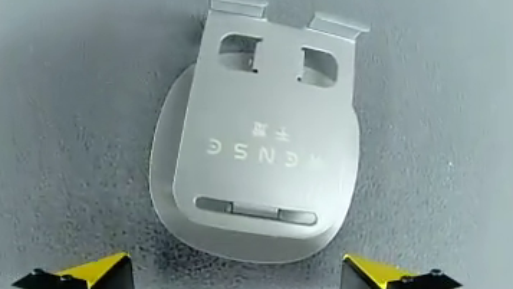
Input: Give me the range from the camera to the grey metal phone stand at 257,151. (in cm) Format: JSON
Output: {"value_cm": 10.2}
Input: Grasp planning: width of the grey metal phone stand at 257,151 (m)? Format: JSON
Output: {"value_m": 0.083}
